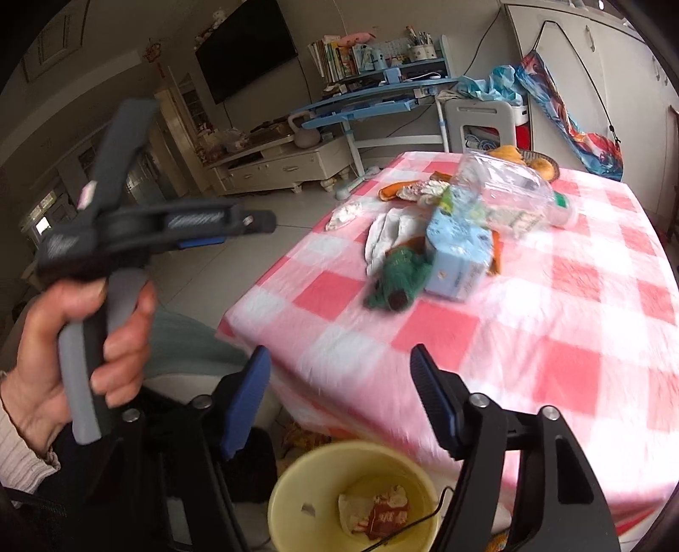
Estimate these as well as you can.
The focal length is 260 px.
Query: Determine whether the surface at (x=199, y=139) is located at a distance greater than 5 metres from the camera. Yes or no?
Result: No.
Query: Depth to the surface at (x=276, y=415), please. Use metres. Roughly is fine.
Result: Somewhere near 0.58 metres.
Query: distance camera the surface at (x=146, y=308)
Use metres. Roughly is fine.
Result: That's 0.13 metres.
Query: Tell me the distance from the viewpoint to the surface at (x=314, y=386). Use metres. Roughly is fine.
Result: Somewhere near 0.19 metres.
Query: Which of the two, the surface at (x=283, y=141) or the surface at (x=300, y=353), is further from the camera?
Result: The surface at (x=283, y=141) is farther.
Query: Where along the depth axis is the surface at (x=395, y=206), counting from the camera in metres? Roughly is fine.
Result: 0.35 metres.
